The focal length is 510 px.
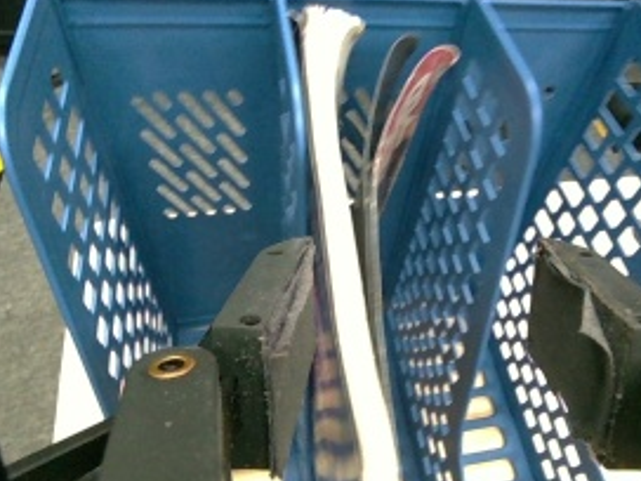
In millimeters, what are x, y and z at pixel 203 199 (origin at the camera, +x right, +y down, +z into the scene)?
(-64, -23, 297)

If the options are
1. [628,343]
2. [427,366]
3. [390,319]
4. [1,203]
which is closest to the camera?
[628,343]

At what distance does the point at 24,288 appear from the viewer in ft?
3.774

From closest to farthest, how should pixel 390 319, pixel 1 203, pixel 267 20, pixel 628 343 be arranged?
1. pixel 628 343
2. pixel 267 20
3. pixel 390 319
4. pixel 1 203

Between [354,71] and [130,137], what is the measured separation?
0.363ft

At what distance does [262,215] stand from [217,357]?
245 millimetres

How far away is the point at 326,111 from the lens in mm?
171

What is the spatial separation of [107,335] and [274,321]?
17.3 cm

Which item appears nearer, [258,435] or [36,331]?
[258,435]

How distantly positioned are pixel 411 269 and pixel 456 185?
9.6 cm

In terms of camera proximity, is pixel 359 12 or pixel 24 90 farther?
pixel 359 12

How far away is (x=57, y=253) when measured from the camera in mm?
182

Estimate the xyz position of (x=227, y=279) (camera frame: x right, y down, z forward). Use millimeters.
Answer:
(-63, 27, 364)

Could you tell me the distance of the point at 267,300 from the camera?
0.082 m

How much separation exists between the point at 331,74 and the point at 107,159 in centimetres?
12.6

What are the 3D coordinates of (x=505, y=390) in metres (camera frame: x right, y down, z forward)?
(0.145, 0.118, 0.384)

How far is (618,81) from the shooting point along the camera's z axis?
9.46 inches

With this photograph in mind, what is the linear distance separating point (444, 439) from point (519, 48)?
0.220 meters

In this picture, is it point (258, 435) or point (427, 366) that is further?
point (427, 366)

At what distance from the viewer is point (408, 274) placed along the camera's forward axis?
0.338 metres

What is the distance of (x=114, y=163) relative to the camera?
0.261 m

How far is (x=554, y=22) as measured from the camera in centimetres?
23.4

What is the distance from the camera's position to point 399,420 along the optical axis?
37.1 centimetres
